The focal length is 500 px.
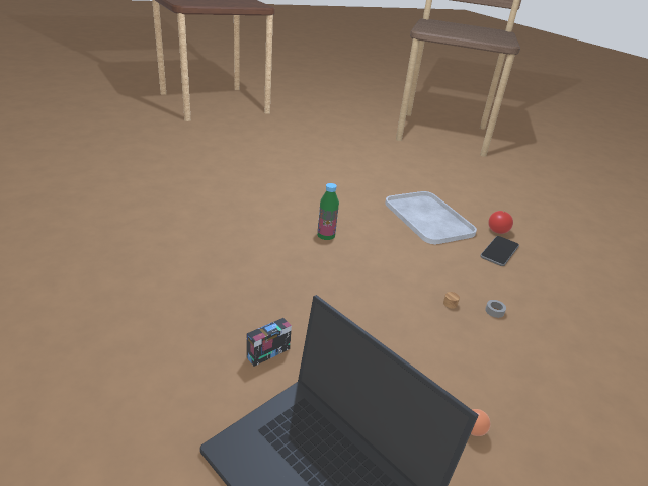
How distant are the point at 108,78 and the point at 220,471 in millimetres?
2338

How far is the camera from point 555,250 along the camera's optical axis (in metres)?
1.54

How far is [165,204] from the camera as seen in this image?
157.0 cm

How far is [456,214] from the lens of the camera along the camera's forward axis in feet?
5.44

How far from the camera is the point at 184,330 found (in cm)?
111.2

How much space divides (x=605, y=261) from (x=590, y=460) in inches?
31.00

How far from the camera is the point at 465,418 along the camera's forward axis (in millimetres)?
717

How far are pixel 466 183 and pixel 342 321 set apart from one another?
1.22 meters

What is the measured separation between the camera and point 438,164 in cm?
203.8

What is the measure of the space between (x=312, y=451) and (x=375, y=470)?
0.371 feet

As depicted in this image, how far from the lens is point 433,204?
172.8cm

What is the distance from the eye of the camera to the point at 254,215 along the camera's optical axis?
1.56 m

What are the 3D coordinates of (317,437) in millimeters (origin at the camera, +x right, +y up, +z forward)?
(-11, -351, 894)

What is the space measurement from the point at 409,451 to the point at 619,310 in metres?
0.83

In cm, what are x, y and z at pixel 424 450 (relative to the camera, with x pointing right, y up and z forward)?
(16.2, -33.2, 79.2)

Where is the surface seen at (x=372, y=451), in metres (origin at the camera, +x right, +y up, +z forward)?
(0.086, -0.371, 0.881)

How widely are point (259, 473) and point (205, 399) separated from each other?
19.7 centimetres

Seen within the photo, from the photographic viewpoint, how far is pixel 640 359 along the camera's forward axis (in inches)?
45.40
